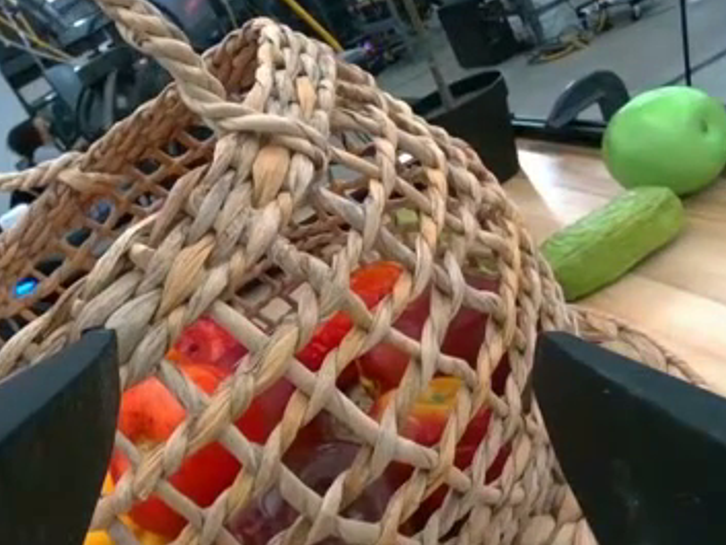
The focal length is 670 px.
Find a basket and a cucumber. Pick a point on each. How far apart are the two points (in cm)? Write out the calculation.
Basket: at (272, 177), depth ≈ 16.8 cm
Cucumber: at (597, 247), depth ≈ 43.5 cm
Difference in the image plane ≈ 21.4 cm
Depth difference = 43.5 − 16.8 = 26.7 cm
Straight-line distance = √(difference in the image plane² + depth difference²) = √(21.4² + 26.7²) = 34.2 cm
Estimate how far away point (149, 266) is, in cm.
15.0
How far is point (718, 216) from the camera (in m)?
0.449
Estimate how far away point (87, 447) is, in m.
0.088
